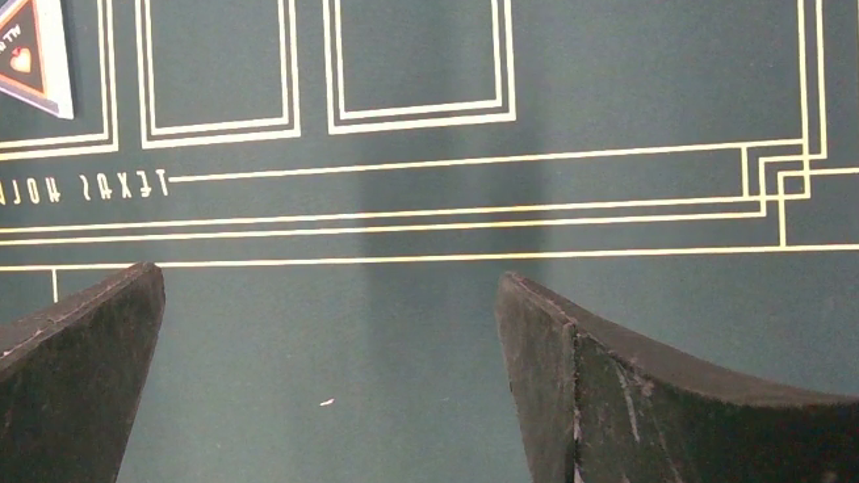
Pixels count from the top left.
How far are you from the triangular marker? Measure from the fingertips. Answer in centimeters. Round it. around 22 centimeters
